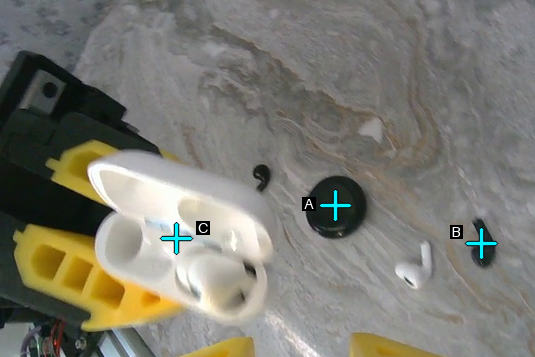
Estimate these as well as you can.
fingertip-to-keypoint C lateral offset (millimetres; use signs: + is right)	-39
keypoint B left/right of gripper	right
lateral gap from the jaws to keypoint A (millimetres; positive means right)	26
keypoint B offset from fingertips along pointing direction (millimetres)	135
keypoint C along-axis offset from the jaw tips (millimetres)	28
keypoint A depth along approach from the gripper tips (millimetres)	180
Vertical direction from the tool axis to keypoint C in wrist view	up
